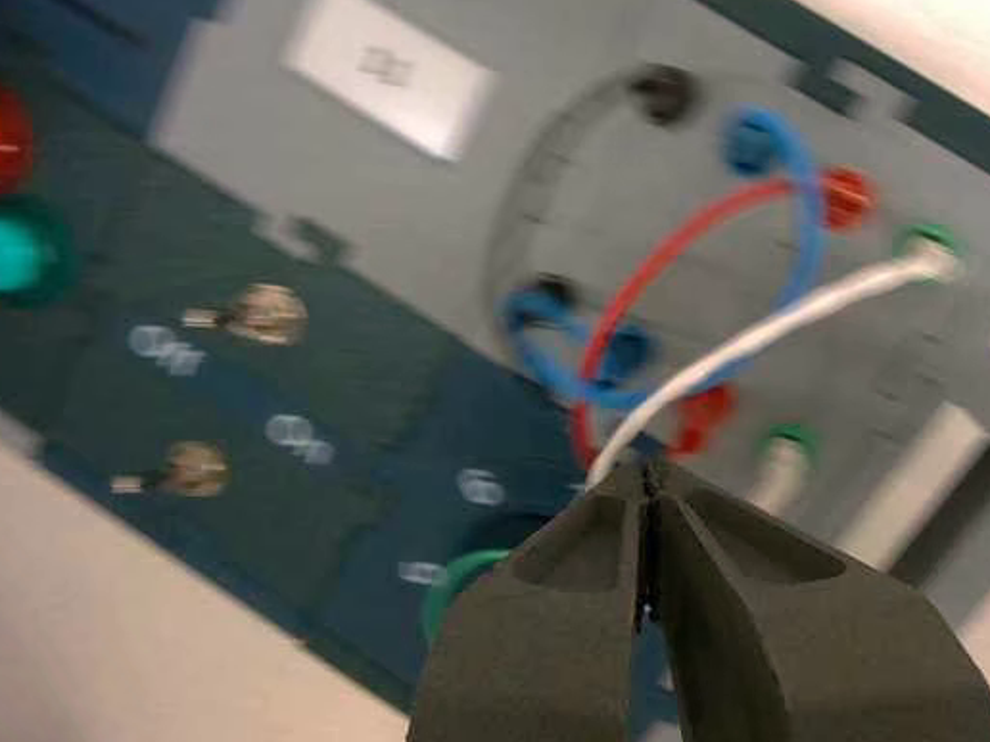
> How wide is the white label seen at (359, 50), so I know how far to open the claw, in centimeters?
2.4 cm
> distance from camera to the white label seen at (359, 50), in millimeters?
197 mm
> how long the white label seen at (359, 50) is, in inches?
2.0 in
